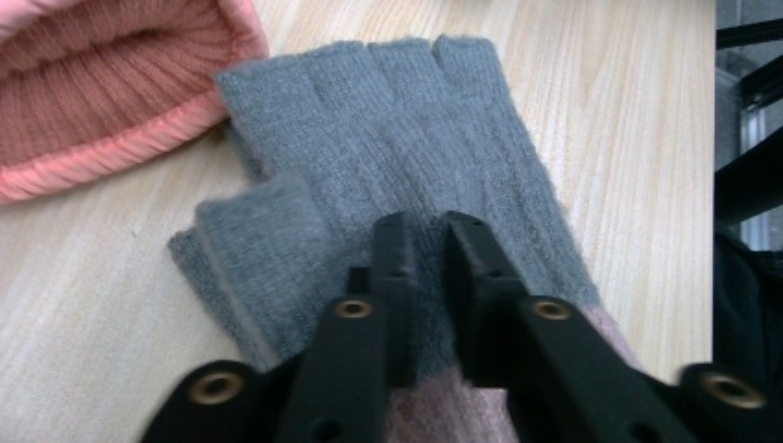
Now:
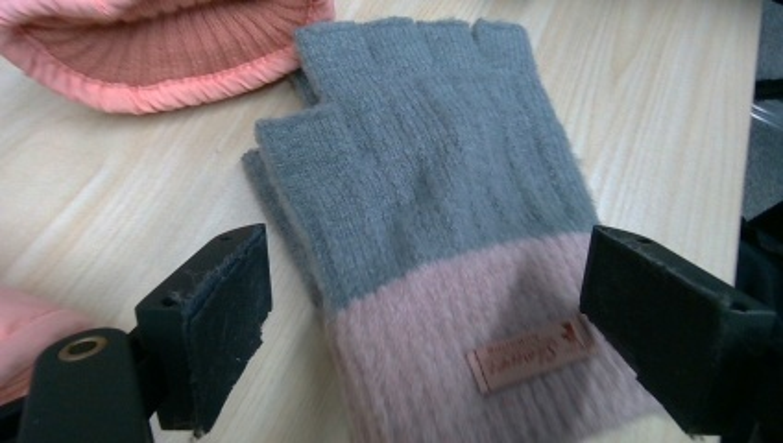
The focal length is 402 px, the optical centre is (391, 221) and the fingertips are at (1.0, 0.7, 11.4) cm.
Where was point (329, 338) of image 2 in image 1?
out of view
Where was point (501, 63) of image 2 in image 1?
[471, 91]
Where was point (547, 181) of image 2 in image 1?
[529, 246]
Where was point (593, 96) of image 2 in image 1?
[566, 114]
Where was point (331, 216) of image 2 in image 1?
[304, 329]
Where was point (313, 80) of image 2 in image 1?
[250, 140]
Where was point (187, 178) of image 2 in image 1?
[97, 277]
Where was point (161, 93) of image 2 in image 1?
[38, 172]
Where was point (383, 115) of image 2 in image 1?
[345, 180]
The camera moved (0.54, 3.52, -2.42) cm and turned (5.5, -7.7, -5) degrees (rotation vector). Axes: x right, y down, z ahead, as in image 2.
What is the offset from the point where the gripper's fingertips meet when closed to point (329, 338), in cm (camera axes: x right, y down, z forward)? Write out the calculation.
Match in image 1: out of view, so can't triangulate
Estimated depth ~ 12.1 cm
Right of the camera = (x - centre x) * depth / focal length = (329 - 391) * 12.1 / 402 = -1.9 cm
Down from the camera = (y - centre y) * depth / focal length = (338 - 221) * 12.1 / 402 = 3.5 cm
Offset = (right, down, depth) - fingertips = (-1.9, 3.5, 12.1) - (1.0, 0.7, 11.4) = (-2.9, 2.8, 0.7) cm
Between the fingers? no
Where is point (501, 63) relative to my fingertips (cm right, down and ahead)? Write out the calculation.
Match in image 1: (471, 91)
Lens distortion: small
Corrected for the turn = (471, 91) rotated by (-5.5, 7.7, 5) degrees = (536, 138)
Disparity in y = 138 - 63 = 75 px
Pixels from centre = 138 - 221 = -83 px
Depth = (focal length * move down - pixels from centre * move ahead) / disparity = (402 * 3.52 - (-83) * (-2.42)) / 75 = (1415.04 - 200.86) / 75 = 1214.18 / 75 = 16.2 cm
Right of the camera = (x - centre x) * depth / focal length = (501 - 391) * 16.2 / 402 = 4.4 cm
Down from the camera = (y - centre y) * depth / focal length = (63 - 221) * 16.2 / 402 = -6.4 cm
Offset = (right, down, depth) - fingertips = (4.4, -6.4, 16.2) - (1.0, 0.7, 11.4) = (3.4, -7.1, 4.8) cm
Between the fingers? no
